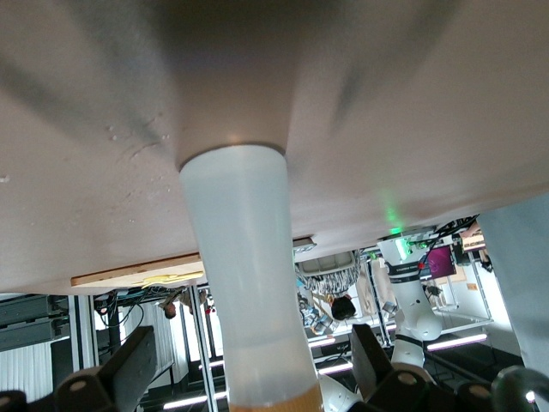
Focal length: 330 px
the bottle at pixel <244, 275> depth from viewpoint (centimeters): 18.3
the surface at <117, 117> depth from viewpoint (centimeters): 13.9
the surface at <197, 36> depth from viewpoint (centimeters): 10.5
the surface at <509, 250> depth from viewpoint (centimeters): 182.7
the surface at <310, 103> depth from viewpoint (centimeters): 16.1
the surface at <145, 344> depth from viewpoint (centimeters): 13.7
